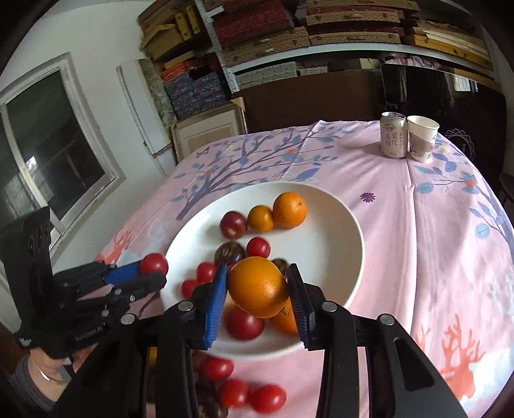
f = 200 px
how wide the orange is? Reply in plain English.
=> Best guess: 3.3 cm.
